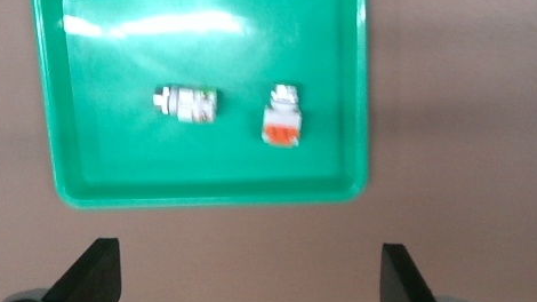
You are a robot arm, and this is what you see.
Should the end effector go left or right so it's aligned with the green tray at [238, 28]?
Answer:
Aligning the TCP with the green tray at [238, 28] requires a shift to the left.
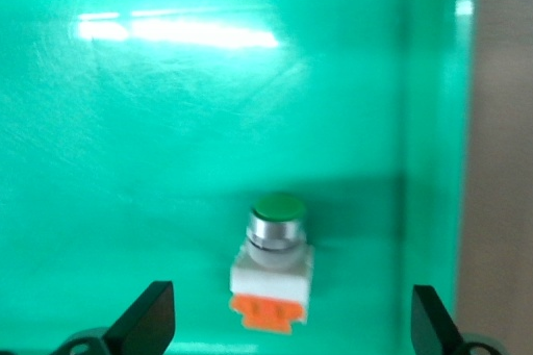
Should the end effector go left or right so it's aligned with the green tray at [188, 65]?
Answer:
Aligning the TCP with the green tray at [188, 65] requires a shift to the left.
